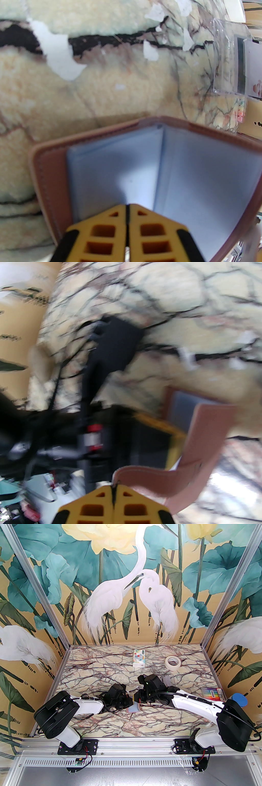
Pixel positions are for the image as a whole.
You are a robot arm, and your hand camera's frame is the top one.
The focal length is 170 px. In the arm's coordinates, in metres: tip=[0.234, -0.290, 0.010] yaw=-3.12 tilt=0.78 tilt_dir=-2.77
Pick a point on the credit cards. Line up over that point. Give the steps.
Credit cards: at (253, 69)
Going straight down, the gripper lands at: (111, 200)
Error right in the image ≈ 0.213 m
Error up in the image ≈ 0.106 m
Image right, in the arm's axes = (cos(yaw), sin(yaw)) = (cos(-3.12), sin(-3.12)) = (-1.000, -0.022)
Image up, in the arm's axes = (-sin(yaw), cos(yaw)) = (0.022, -1.000)
Move = error right * image right + error up * image up = 0.213 * (-1.000, -0.022) + 0.106 * (0.022, -1.000) = (-0.211, -0.111) m
New position = tip + move = (0.234, -0.290) + (-0.211, -0.111) = (0.023, -0.401) m
Distance to move = sqrt((-0.211)^2 + (-0.111)^2) = 0.238 m
Lined up to begin with (within 0.02 m)? 0.238 >= 0.02, so no
